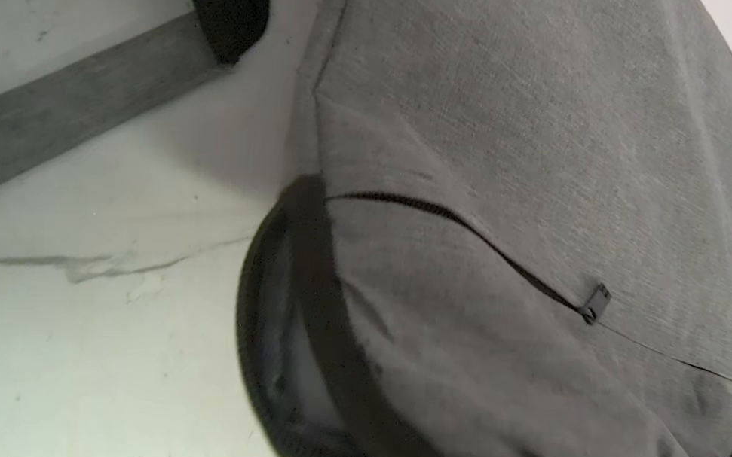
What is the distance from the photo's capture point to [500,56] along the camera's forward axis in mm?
186

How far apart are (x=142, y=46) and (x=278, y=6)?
4.6 cm

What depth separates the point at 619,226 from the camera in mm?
234

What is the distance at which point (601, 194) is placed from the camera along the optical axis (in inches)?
8.81

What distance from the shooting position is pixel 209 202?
0.183 m

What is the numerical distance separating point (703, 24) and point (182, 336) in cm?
34.5

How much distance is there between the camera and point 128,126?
16.9 cm

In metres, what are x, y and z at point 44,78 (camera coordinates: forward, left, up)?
(0.155, 0.085, 0.039)

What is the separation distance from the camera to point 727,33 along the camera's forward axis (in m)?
0.381

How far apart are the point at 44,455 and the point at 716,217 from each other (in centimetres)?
33.9

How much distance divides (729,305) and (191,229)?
31.3cm

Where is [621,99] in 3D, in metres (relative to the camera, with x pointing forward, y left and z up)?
(0.233, -0.127, 0.061)

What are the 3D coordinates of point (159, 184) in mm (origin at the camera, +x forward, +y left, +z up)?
(175, 63, 13)

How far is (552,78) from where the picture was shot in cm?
20.0

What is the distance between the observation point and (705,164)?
0.913ft

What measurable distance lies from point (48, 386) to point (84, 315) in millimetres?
20

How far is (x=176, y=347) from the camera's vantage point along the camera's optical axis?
0.183m
